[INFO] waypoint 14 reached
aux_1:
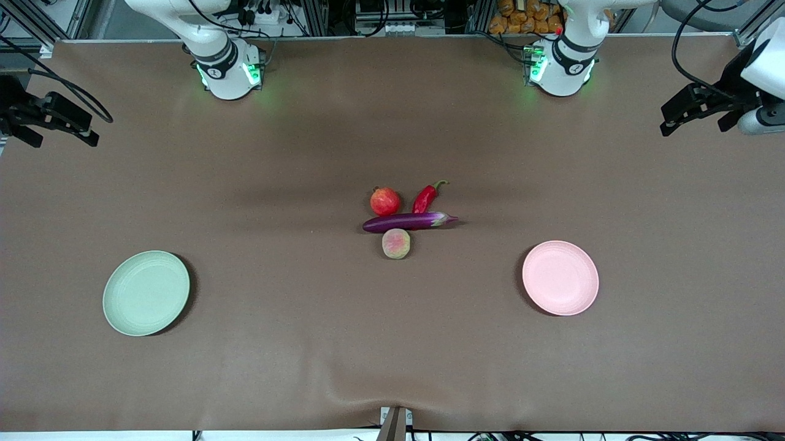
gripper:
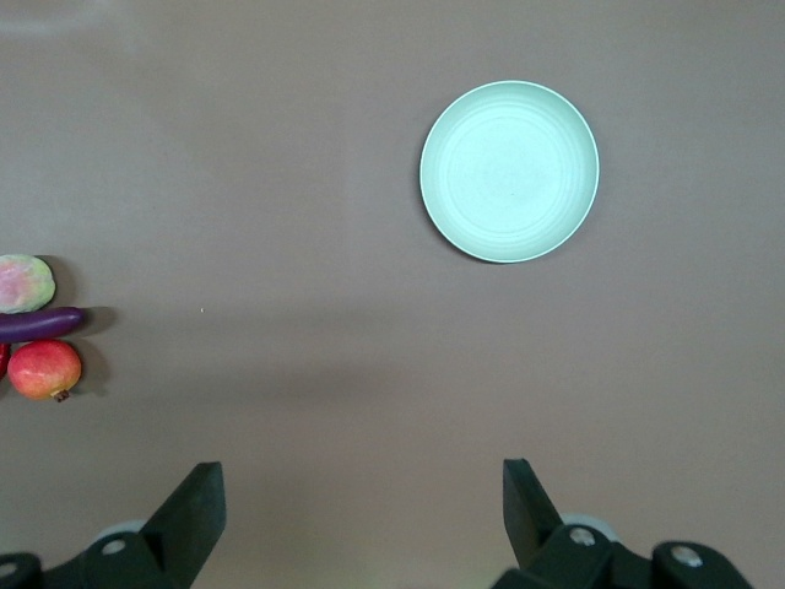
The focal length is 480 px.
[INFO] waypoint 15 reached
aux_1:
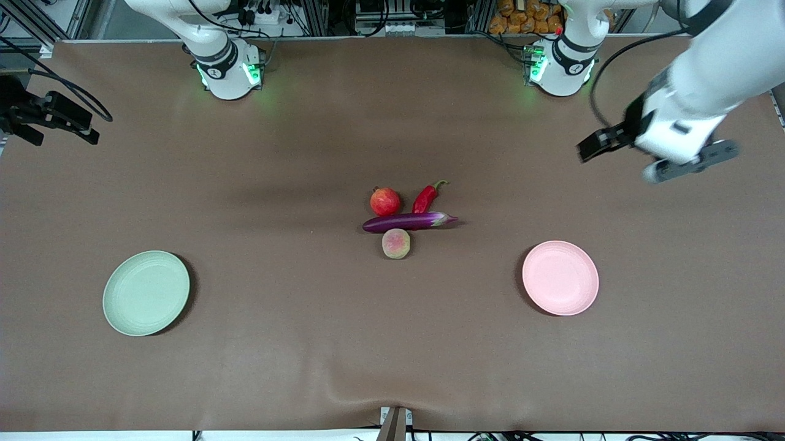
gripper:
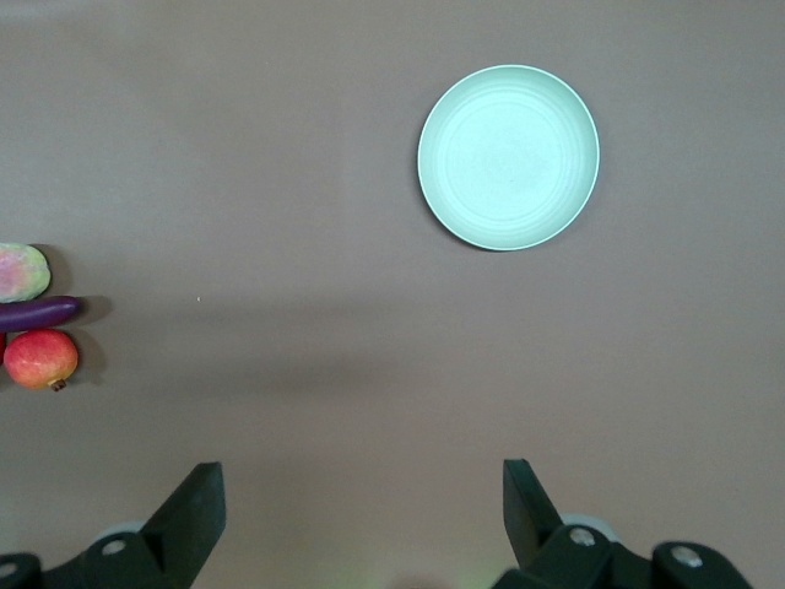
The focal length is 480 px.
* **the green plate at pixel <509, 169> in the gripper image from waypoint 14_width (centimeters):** 23
